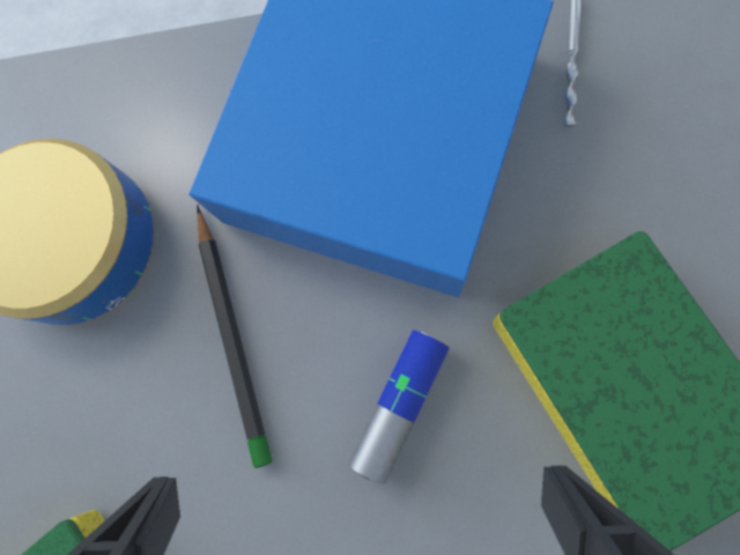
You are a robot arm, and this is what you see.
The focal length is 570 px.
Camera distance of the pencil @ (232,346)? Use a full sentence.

The pencil @ (232,346) lies at roughly 0.261 m from the camera.

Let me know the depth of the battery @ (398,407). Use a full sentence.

The depth of the battery @ (398,407) is 0.239 m.

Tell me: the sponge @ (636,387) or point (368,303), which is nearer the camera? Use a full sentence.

Of point (368,303) and the sponge @ (636,387), the one nearer the lens is the sponge @ (636,387).

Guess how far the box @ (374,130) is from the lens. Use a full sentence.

The photo places the box @ (374,130) at a depth of 0.237 m.

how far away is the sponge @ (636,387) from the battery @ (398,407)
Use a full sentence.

Between the battery @ (398,407) and the sponge @ (636,387), the distance is 0.095 m.

